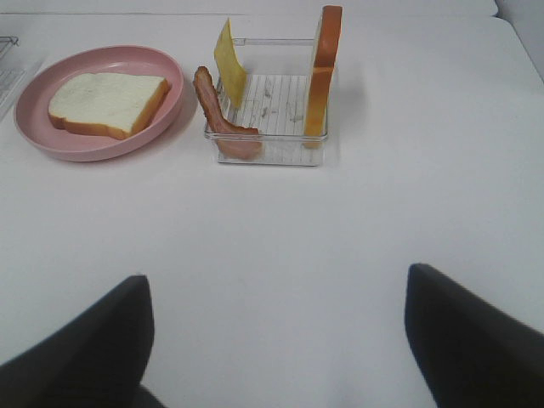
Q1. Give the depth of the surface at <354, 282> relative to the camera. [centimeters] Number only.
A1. 38.2

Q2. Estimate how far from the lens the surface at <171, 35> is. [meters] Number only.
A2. 0.667

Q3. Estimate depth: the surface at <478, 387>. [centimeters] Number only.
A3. 8.5

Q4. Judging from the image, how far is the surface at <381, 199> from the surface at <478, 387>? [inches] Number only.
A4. 14.4

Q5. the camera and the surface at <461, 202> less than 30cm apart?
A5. no

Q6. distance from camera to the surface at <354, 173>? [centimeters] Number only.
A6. 46.7

